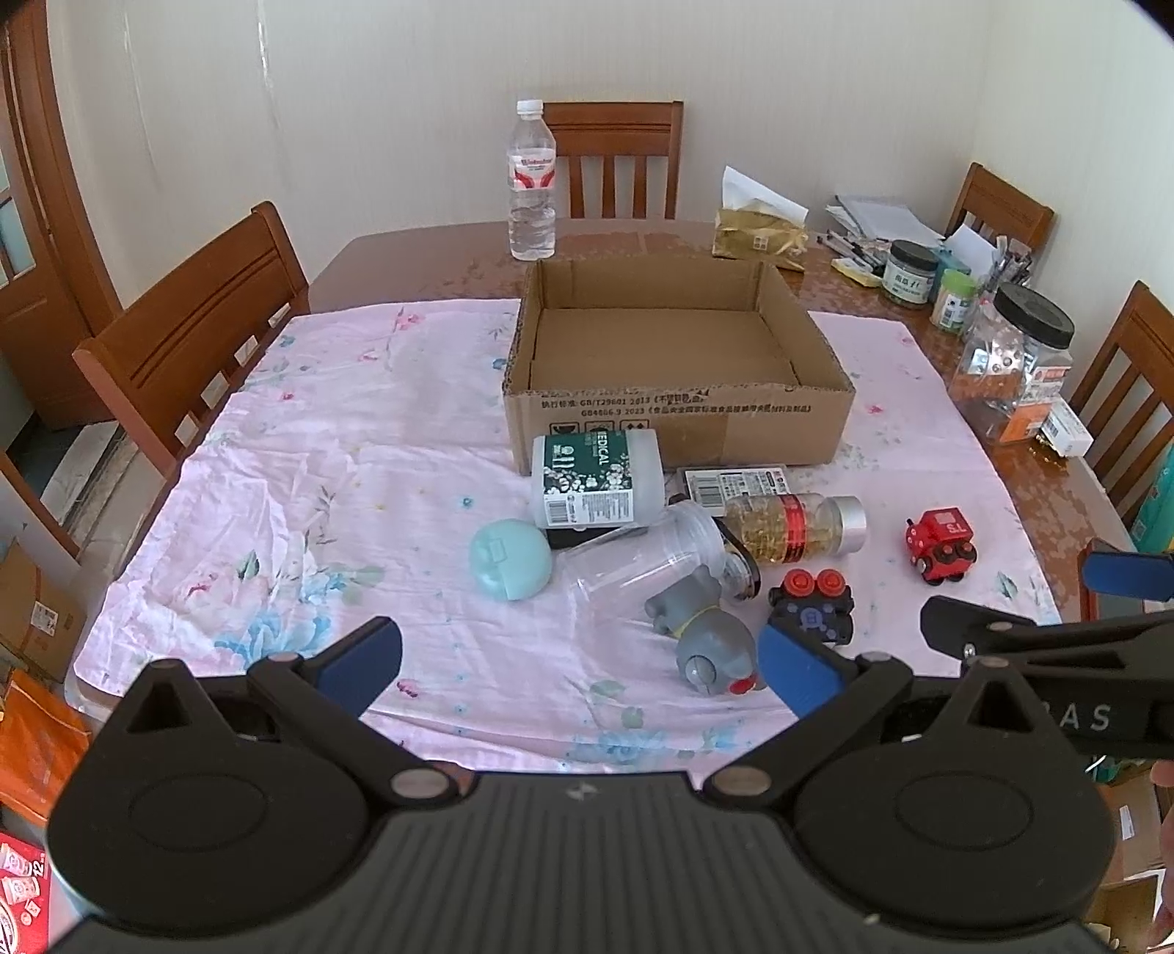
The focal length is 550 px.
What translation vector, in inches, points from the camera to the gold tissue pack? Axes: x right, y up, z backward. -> [9.5, 13.9, -25.6]
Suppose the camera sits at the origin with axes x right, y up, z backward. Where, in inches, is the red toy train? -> [10.1, -1.5, -12.8]
